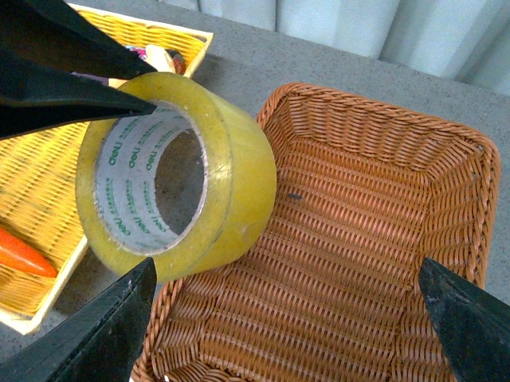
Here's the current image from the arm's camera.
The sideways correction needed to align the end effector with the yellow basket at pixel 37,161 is 29.3 cm to the left.
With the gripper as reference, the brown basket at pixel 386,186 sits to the right.
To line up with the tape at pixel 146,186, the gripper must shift left.
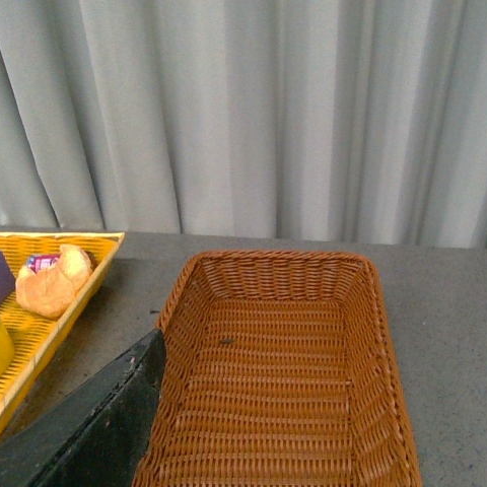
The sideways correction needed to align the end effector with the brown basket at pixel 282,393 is 1.7 cm to the left.
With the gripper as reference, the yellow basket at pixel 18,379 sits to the left.
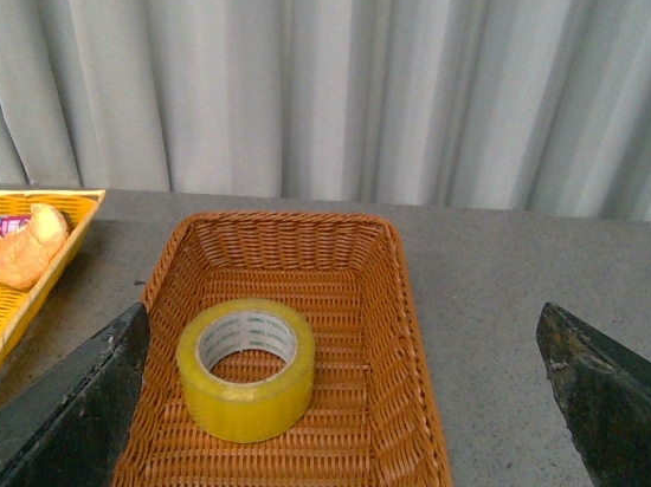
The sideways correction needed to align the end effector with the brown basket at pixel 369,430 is 5.0 cm to the right.
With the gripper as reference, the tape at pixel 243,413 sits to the left.
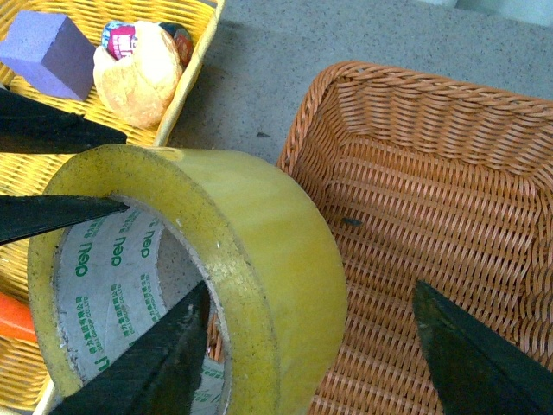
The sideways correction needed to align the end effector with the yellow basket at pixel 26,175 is 27.3 cm to the left.
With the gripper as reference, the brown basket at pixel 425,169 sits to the right.
